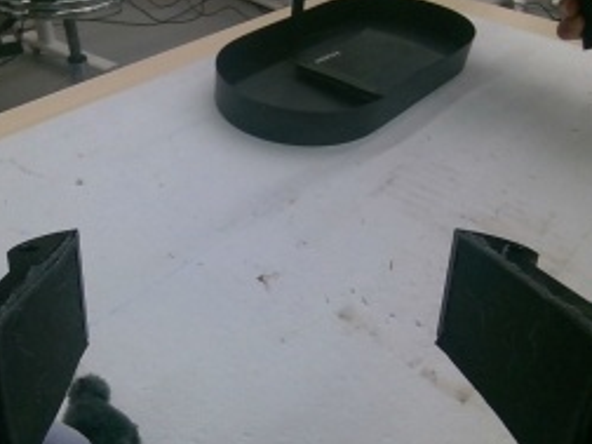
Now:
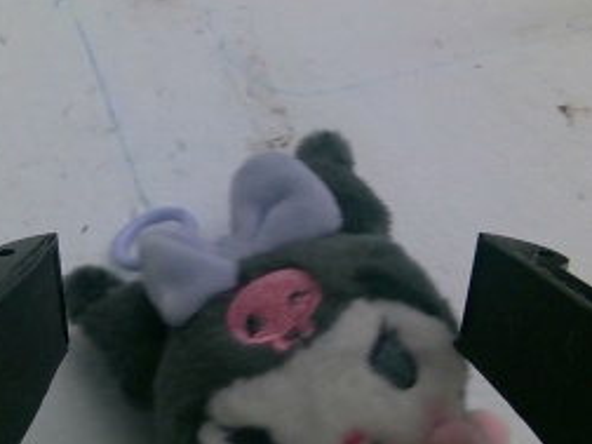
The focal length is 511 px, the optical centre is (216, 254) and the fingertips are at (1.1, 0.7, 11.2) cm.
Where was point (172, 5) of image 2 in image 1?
out of view
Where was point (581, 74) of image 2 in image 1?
[267, 248]
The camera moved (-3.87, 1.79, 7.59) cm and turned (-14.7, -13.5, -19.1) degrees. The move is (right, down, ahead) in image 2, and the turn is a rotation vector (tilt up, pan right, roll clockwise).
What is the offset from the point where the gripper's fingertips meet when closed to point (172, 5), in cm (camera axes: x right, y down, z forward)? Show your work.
Match in image 1: out of view, so can't triangulate
Depth ≈ 22.7 cm
Right of the camera = (x - centre x) × depth / focal length = (172 - 216) × 22.7 / 511 = -2.0 cm
Down from the camera = (y - centre y) × depth / focal length = (5 - 254) × 22.7 / 511 = -11.1 cm
Offset = (right, down, depth) - fingertips = (-2.0, -11.1, 22.7) - (1.1, 0.7, 11.2) = (-3.1, -11.8, 11.5) cm
Would closing now pinch that exact spot? no
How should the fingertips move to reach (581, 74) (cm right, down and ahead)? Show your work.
Match in image 1: (267, 248)
Lens distortion: small
Without the rotation = (267, 248) rotated by (14.7, 13.5, 19.1) degrees = (418, 152)
Shift in x = 418 - 581 = -163 px
Pixels from centre = 418 - 216 = 202 px
Depth = (focal length × move right - pixels from centre × move ahead) / shift = (511 × (-3.87) - 202 × 7.59) / (-163) = (-1977.57 - 1533.18) / (-163) = -3510.75 / (-163) = 21.5 cm
Right of the camera ≈ 15.6 cm
Down from the camera ≈ -7.7 cm
Offset = (right, down, depth) - fingertips = (15.6, -7.7, 21.5) - (1.1, 0.7, 11.2) = (14.5, -8.4, 10.3) cm
Would closing now pinch that exact spot? no
